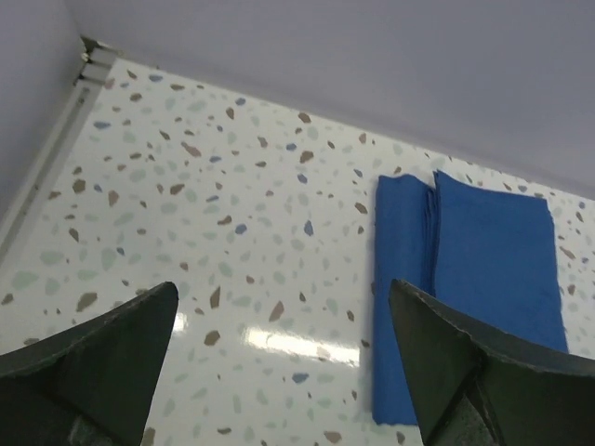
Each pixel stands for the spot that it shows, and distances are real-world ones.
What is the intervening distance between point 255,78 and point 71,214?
0.30 m

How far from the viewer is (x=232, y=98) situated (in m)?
0.53

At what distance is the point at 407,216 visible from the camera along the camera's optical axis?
50.2 centimetres

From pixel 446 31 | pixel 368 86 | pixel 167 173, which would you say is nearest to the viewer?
pixel 446 31

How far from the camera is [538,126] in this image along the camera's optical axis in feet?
1.69

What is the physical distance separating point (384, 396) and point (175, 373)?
233mm

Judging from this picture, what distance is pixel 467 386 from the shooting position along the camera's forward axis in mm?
82

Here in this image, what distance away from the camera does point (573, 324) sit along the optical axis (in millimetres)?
528

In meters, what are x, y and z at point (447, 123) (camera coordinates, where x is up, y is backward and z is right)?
(0.154, -0.539, 0.216)

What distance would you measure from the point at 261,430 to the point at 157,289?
12.78 inches

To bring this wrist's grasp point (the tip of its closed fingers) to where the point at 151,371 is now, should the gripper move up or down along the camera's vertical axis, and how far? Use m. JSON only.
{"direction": "down", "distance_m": 0.024}

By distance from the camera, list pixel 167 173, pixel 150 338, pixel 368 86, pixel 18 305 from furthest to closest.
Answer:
1. pixel 368 86
2. pixel 167 173
3. pixel 18 305
4. pixel 150 338

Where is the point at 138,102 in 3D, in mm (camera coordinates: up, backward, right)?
(166, -485, -222)

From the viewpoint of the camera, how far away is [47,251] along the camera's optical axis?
1.301 feet

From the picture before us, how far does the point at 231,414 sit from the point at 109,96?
0.43 metres

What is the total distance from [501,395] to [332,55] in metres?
0.47

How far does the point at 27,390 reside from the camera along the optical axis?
65 mm

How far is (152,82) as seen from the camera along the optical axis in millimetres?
502

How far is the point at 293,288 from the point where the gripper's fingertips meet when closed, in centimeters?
30.5

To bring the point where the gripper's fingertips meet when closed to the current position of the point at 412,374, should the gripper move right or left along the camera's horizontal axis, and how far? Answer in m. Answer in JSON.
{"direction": "right", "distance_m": 0.045}

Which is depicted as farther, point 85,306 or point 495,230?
point 495,230

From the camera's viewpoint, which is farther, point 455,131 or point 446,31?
point 455,131

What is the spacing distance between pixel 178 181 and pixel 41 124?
0.608 feet

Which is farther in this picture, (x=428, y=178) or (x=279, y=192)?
(x=428, y=178)

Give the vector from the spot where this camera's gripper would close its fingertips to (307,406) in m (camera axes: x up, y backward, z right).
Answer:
(-0.179, -0.259, 0.012)

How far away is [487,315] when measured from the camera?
0.48 meters

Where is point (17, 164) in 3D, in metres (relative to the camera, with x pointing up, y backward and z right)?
(0.072, -0.421, -0.337)
